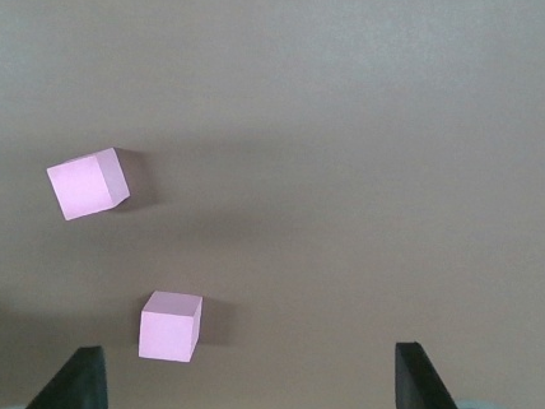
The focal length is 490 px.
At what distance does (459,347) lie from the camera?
0.649 meters

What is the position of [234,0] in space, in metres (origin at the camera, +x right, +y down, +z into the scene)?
(-0.043, -0.234, 0.551)

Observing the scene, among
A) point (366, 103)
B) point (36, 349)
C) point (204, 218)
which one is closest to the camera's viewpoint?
point (366, 103)

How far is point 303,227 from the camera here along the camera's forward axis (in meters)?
0.617

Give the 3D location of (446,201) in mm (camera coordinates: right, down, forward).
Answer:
(213, -4, 599)

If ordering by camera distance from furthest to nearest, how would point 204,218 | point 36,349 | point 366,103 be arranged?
point 36,349
point 204,218
point 366,103

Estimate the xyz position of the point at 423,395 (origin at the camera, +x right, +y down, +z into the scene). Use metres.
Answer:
(0.037, 0.046, 0.122)

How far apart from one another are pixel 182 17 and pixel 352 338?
1.485 feet

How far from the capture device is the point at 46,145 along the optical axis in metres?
0.608

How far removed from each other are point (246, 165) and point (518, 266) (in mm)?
364

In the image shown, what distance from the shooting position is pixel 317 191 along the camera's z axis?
604 millimetres

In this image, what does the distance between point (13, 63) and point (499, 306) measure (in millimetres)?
673

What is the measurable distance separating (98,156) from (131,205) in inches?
3.49

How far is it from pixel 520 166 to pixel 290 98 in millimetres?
288

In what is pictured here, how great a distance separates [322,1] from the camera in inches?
21.50

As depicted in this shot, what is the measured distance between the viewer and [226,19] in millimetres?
557

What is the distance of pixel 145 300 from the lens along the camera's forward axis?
65.5cm

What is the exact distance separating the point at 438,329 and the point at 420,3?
40.6cm

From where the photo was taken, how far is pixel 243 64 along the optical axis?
0.569 m

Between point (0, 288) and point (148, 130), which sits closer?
point (148, 130)

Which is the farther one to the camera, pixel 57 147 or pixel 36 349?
pixel 36 349

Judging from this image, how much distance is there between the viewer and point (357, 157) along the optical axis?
59.1cm

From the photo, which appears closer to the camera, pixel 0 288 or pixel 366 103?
pixel 366 103
